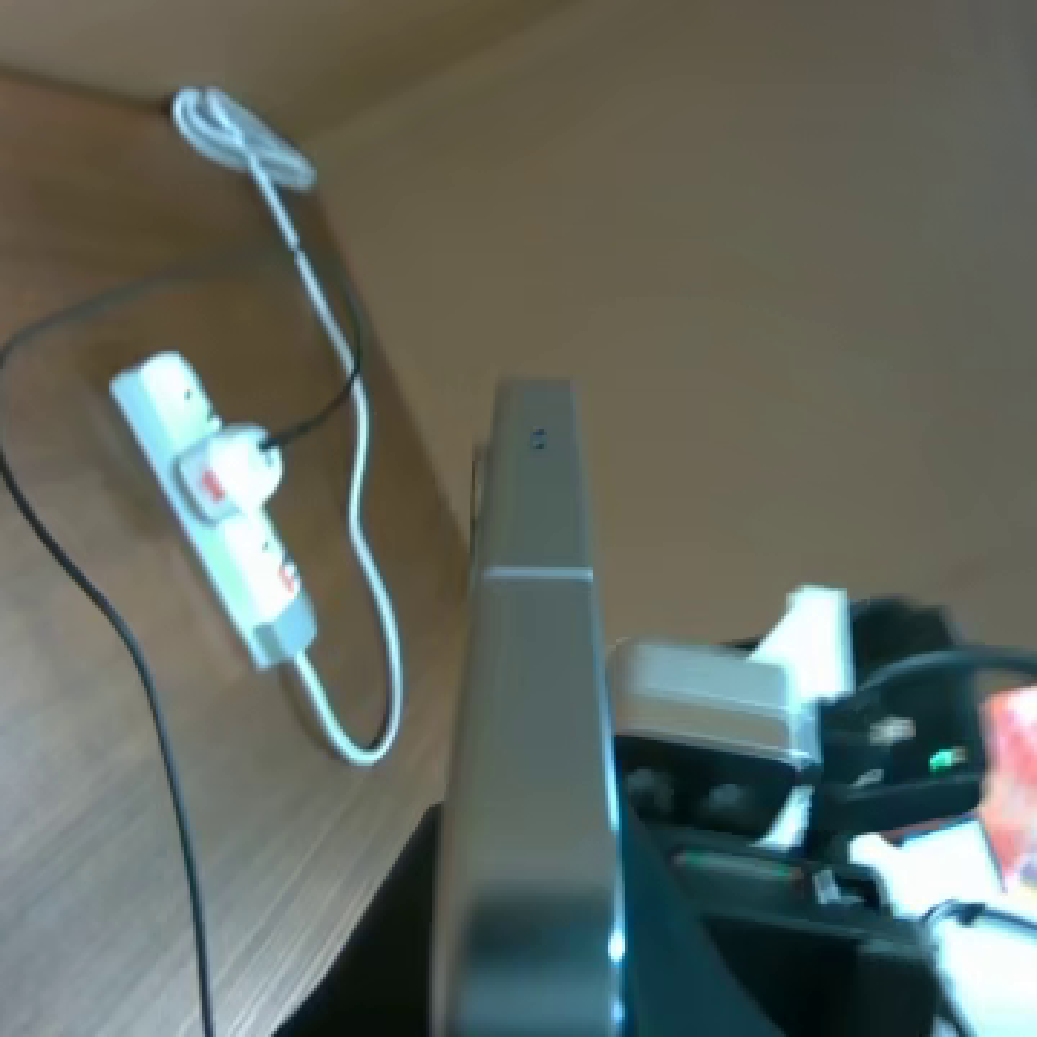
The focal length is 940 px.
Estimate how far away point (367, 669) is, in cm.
72.3
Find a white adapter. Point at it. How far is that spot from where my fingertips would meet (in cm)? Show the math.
Where the fingertips would meet: pixel (517, 851), depth ≈ 9.5 cm
White adapter: pixel (214, 465), depth ≈ 53.9 cm
Ahead = object depth − fingertip depth = 53.9 − 9.5 = 44.4 cm
Right of the fingertips ≈ -17.9 cm
Down from the fingertips ≈ -6.6 cm
Total distance = √(ahead² + right² + down²) = √(44.4² + (-17.9)² + (-6.6)²) = 48.3 cm
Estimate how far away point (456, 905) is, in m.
0.060
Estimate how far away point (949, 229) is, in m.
0.823
